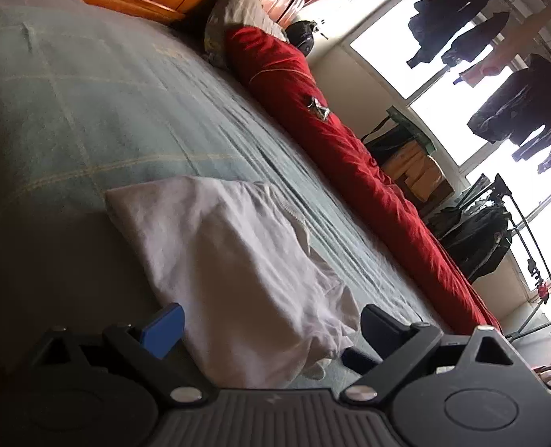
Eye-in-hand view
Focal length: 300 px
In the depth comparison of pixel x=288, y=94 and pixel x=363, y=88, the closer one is pixel x=288, y=94.
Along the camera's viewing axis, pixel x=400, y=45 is 2.13 m out.
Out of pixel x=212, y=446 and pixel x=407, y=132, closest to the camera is pixel x=212, y=446.
